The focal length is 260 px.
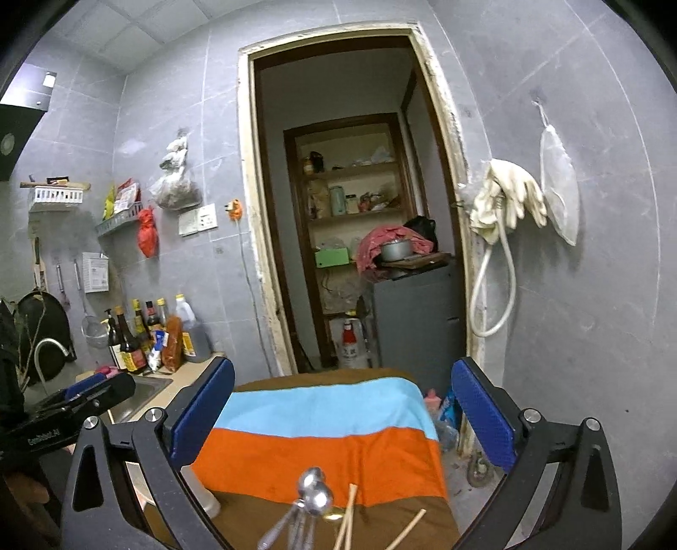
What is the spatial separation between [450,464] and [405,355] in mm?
620

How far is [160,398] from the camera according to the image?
57.3 centimetres

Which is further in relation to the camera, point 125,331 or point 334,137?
point 334,137

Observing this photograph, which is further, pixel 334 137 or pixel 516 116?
pixel 334 137

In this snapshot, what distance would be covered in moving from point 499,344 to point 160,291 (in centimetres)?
134.7

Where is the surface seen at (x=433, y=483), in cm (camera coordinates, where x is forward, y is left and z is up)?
(28.4, -13.9, -29.4)

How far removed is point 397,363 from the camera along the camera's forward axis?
126.2 centimetres

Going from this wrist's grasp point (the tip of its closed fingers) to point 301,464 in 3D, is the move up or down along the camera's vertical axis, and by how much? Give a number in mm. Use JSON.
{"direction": "down", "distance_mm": 262}

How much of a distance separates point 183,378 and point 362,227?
70.24 inches

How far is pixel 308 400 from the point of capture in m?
0.524

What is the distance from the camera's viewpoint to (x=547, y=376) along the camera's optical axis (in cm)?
54.6

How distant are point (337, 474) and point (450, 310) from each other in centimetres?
106.5

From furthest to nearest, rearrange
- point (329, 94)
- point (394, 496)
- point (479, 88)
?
point (329, 94)
point (479, 88)
point (394, 496)

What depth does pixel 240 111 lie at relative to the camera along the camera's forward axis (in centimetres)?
75.2

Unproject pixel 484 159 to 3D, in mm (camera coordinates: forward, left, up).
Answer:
(718, -494, 433)

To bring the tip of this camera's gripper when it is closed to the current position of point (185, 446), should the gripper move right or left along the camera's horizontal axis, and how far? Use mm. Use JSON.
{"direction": "left", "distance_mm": 53}

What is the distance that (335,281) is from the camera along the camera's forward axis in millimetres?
2163

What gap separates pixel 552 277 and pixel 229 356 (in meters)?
1.104

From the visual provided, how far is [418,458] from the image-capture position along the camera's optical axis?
0.337 metres

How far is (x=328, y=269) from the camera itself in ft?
7.153

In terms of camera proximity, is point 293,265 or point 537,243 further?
point 293,265

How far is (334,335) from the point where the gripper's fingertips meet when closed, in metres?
2.152

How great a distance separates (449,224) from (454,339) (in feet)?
2.183

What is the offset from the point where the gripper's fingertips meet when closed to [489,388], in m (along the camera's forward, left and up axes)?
(-0.047, -0.056, -0.003)

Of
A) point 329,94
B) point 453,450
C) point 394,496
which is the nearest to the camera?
point 394,496

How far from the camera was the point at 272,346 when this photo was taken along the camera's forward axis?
90.1cm

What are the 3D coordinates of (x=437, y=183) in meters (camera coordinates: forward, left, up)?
(1.454, -0.606, 0.632)
